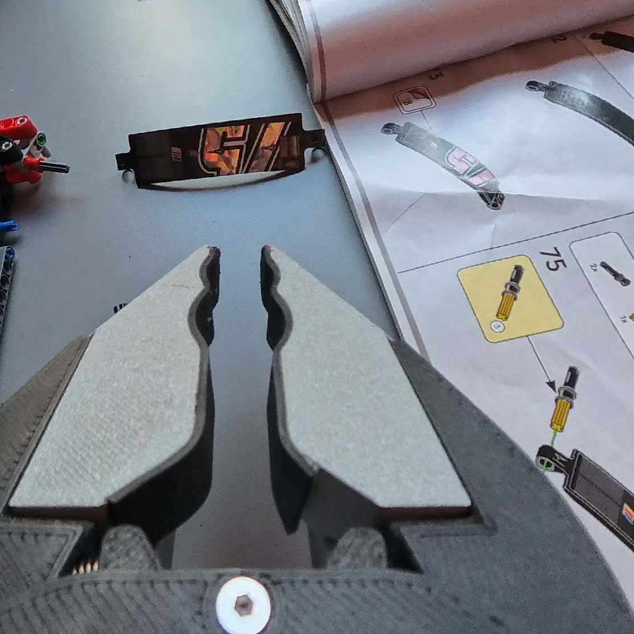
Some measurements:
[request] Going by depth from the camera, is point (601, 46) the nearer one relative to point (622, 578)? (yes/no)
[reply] no
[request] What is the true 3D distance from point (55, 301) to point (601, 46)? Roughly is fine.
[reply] ~28 centimetres
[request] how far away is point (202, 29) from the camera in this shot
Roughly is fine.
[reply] ~26 centimetres
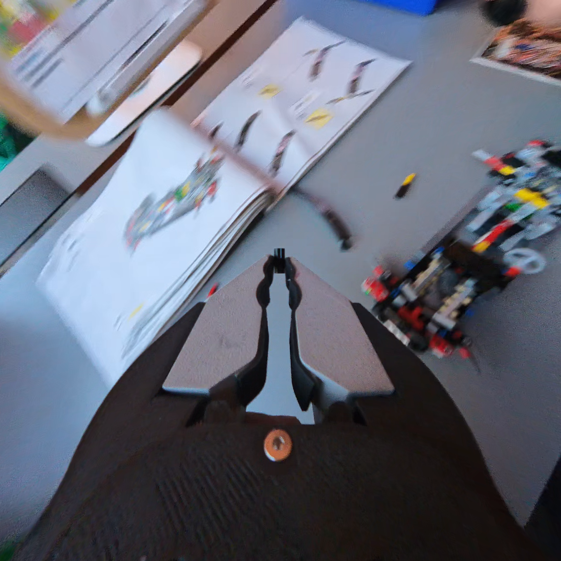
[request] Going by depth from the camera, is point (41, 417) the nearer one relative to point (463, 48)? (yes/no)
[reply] yes
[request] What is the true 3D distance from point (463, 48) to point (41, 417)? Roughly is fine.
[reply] ~67 centimetres
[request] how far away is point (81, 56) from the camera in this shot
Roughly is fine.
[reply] ~26 centimetres
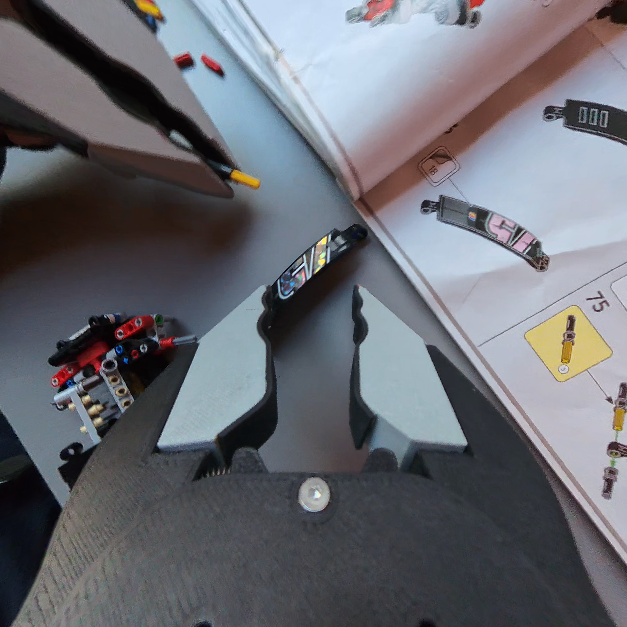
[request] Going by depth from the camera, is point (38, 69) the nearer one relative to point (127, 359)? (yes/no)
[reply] yes
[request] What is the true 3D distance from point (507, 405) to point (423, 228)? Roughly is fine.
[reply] ~10 centimetres
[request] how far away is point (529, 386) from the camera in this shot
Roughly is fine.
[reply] ~13 centimetres
